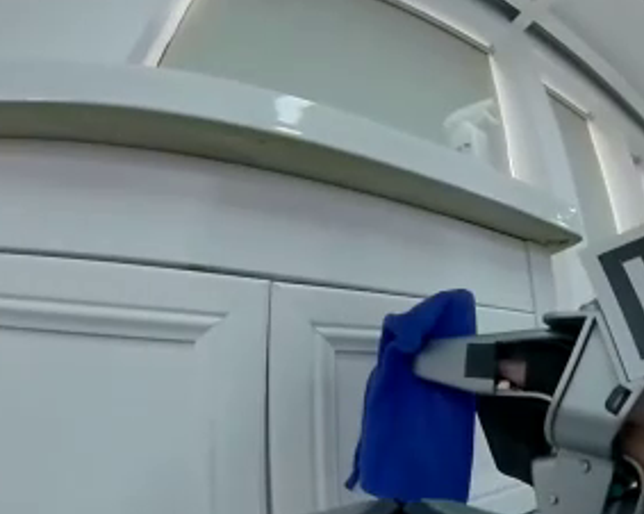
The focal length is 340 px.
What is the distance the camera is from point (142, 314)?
8.93 inches

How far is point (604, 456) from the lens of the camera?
91 mm

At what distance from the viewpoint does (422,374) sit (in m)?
0.190

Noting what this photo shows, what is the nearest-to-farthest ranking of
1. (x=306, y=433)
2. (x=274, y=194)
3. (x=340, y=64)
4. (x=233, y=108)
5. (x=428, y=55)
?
1. (x=306, y=433)
2. (x=233, y=108)
3. (x=274, y=194)
4. (x=340, y=64)
5. (x=428, y=55)

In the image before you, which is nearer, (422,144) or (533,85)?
(422,144)

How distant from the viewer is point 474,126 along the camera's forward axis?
20.23 inches

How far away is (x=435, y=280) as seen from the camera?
30.7 cm

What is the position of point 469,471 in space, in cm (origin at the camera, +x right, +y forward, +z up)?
(8.7, 16.7, -12.9)

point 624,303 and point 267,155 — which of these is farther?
point 267,155

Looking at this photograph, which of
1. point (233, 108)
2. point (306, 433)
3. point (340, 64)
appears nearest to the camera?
point (306, 433)

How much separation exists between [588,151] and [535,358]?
263.3 cm

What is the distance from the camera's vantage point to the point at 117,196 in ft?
0.832

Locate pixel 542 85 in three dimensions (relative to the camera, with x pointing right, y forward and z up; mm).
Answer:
(1202, 1712, 1070)

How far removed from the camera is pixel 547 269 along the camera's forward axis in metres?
0.370

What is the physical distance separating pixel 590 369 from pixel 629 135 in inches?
134.82

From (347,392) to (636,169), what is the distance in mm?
3411

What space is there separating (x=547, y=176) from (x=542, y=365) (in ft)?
5.266

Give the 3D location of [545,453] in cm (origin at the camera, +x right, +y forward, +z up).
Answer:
(10.5, 12.3, -9.2)

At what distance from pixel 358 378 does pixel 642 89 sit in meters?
3.390

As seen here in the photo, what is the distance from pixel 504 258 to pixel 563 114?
7.876ft

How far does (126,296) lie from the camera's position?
228mm

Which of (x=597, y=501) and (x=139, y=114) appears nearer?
(x=597, y=501)

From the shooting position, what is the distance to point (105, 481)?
181 millimetres
